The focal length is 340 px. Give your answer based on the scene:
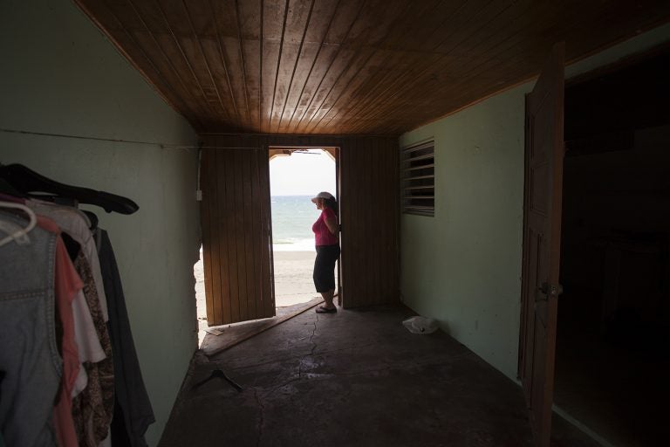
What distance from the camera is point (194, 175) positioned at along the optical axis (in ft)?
13.1

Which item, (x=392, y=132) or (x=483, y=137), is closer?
(x=483, y=137)

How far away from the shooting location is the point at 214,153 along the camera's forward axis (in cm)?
424

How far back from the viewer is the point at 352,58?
2.09 m

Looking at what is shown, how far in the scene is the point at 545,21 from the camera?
1698mm

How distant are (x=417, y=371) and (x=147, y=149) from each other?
2.86 metres

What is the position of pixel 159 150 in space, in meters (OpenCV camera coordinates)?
(-1.31, -0.54, 2.55)

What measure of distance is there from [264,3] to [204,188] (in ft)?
10.1

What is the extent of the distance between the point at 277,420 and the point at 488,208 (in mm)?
2492

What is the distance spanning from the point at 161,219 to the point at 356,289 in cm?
304

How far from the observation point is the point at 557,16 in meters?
1.65

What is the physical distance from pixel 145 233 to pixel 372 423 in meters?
2.03

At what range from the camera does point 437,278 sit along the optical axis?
4.09 m

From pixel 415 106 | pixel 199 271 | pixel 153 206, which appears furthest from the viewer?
pixel 199 271

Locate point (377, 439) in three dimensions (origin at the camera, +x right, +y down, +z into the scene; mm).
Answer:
(285, 1456, 2314)

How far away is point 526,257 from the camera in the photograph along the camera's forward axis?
2676 millimetres

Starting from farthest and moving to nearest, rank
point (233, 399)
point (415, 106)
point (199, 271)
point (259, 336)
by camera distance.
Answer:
point (199, 271) → point (259, 336) → point (415, 106) → point (233, 399)

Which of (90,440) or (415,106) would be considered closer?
(90,440)

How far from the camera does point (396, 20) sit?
1640 millimetres

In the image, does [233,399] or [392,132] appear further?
[392,132]

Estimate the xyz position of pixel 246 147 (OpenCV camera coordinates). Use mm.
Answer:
(-1111, -958, 4305)

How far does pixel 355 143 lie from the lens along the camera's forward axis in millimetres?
4723

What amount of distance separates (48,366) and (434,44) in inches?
82.8
